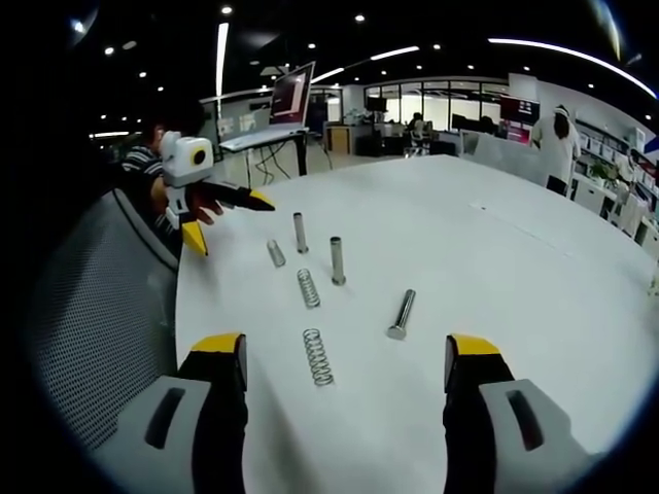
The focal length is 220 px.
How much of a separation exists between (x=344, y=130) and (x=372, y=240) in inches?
188.32

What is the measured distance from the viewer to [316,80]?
189.33 inches

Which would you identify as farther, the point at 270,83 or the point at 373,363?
the point at 270,83

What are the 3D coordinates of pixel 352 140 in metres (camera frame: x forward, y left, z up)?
(4.381, -0.327, 2.253)

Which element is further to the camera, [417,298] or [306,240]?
[306,240]

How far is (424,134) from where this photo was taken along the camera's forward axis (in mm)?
3963

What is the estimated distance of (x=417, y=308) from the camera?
0.695ft

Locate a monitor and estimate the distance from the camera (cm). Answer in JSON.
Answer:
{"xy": [290, 98], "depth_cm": 66.6}

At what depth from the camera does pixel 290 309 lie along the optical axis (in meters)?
0.224

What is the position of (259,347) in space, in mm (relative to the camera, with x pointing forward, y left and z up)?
(182, 74, -99)

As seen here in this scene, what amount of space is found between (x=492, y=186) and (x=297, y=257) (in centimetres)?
67.2

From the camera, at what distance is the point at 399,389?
0.457 ft

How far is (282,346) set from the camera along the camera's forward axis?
184mm

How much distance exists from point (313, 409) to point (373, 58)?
222.47 inches

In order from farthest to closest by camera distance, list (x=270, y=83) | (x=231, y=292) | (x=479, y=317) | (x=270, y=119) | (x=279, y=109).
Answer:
(x=270, y=83) > (x=270, y=119) > (x=279, y=109) > (x=231, y=292) > (x=479, y=317)

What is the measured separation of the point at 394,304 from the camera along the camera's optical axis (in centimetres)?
22.1

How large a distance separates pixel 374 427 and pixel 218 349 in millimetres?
125

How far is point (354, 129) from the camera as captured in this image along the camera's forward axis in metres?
4.286
